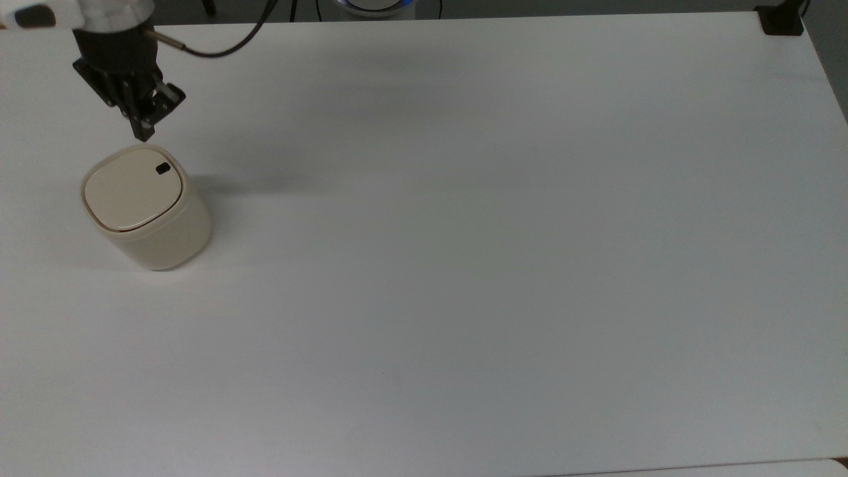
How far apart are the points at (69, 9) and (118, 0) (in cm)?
4.2
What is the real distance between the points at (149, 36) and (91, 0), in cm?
7.7
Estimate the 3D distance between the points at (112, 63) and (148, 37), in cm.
4.4
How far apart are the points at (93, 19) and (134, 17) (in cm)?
3.4
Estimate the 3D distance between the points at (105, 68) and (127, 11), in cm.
7.5
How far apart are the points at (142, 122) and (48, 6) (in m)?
0.186
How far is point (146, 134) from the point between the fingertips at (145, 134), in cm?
1.5
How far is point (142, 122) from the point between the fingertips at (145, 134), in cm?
3.2
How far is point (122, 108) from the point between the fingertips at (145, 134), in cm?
5.0
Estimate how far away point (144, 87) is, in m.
0.625
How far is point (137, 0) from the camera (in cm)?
54.1
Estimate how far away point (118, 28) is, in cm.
54.5
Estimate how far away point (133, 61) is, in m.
0.589
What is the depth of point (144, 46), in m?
0.587
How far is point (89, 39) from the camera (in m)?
0.557
